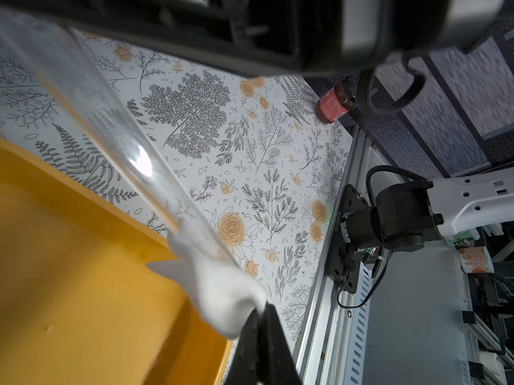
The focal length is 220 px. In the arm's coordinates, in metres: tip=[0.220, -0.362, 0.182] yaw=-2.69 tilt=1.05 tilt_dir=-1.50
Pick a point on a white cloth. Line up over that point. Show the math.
White cloth: at (222, 302)
Where the gripper would land: (172, 310)
Offset right in the image ≈ -0.014 m (measured parallel to the ground, though from here the point appears right of the landing spot)
Offset up in the image ≈ 0.005 m
Image right, in the arm's axes = (cos(yaw), sin(yaw)) = (cos(-2.69), sin(-2.69)) = (-0.900, -0.436)
Image up, in the arm's axes = (-sin(yaw), cos(yaw)) = (0.436, -0.900)
Move = offset right × image right + offset up × image up = -0.014 × (-0.900, -0.436) + 0.005 × (0.436, -0.900) = (0.015, 0.002) m
New position = tip + move = (0.220, -0.362) + (0.015, 0.002) = (0.235, -0.360) m
Distance to move = √(0.015² + 0.002²) = 0.015 m
Lined up before moving (within 0.02 m)? 0.015 < 0.02, so yes
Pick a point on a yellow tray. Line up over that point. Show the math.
Yellow tray: at (61, 312)
Where the gripper would land: (172, 310)
Offset right in the image ≈ -0.086 m
Offset up in the image ≈ -0.001 m
Image right, in the arm's axes = (cos(yaw), sin(yaw)) = (cos(-2.69), sin(-2.69)) = (-0.900, -0.436)
Image up, in the arm's axes = (-sin(yaw), cos(yaw)) = (0.436, -0.900)
Move = offset right × image right + offset up × image up = -0.086 × (-0.900, -0.436) + (-0.001) × (0.436, -0.900) = (0.077, 0.038) m
New position = tip + move = (0.220, -0.362) + (0.077, 0.038) = (0.297, -0.324) m
Distance to move = √(0.077² + 0.038²) = 0.086 m
Lined up before moving (within 0.02 m)? 0.086 ≥ 0.02, so no
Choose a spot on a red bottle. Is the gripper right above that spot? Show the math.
Red bottle: at (337, 102)
Where the gripper would land: (172, 310)
Offset right in the image ≈ 0.253 m
Offset up in the image ≈ 0.355 m
Image right, in the arm's axes = (cos(yaw), sin(yaw)) = (cos(-2.69), sin(-2.69)) = (-0.900, -0.436)
Image up, in the arm's axes = (-sin(yaw), cos(yaw)) = (0.436, -0.900)
Move = offset right × image right + offset up × image up = 0.253 × (-0.900, -0.436) + 0.355 × (0.436, -0.900) = (-0.073, -0.430) m
New position = tip + move = (0.220, -0.362) + (-0.073, -0.430) = (0.147, -0.792) m
Distance to move = √((-0.073)² + (-0.430)²) = 0.436 m
Lined up (within 0.02 m)? 0.436 ≥ 0.02, so no
